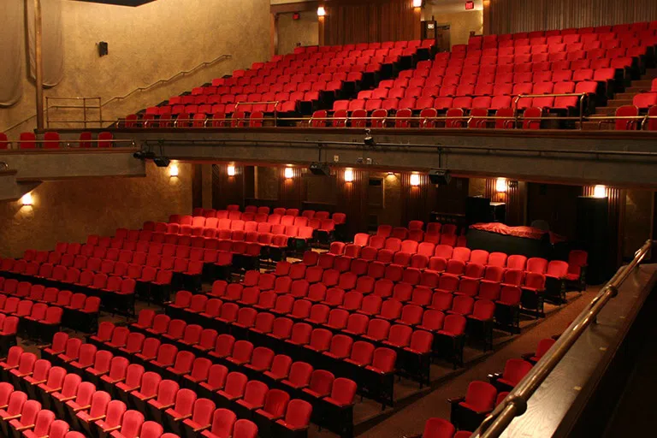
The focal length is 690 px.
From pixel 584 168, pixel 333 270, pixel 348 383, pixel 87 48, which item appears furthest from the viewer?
pixel 87 48

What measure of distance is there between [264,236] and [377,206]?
10.3 ft

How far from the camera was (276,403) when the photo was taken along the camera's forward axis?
622 centimetres

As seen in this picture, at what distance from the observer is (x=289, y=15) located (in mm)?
18219

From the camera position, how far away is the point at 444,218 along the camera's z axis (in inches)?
524

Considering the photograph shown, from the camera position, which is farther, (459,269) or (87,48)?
(87,48)

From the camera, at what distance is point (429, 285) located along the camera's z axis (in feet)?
30.4

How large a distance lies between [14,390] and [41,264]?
4.37 metres

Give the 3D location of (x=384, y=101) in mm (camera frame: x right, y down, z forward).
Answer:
(965, -2025, 11883)

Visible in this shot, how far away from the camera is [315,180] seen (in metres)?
15.8

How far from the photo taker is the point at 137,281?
1080 centimetres

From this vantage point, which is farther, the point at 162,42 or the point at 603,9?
the point at 162,42

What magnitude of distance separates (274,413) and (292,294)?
11.1 ft

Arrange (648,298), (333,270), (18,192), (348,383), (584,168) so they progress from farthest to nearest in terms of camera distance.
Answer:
1. (18,192)
2. (333,270)
3. (584,168)
4. (348,383)
5. (648,298)

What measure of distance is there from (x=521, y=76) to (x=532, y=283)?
12.5 feet

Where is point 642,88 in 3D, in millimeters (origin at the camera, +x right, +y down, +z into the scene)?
(4723, -1960, 10367)

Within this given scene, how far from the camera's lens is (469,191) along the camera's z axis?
526 inches

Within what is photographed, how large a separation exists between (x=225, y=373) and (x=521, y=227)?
5.84m

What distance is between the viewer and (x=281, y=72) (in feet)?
51.6

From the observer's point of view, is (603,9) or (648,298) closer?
(648,298)

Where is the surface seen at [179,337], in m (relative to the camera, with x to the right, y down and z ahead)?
(-1.78, 1.42, 8.24)

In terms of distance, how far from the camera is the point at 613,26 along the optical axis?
12797mm

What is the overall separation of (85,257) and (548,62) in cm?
863
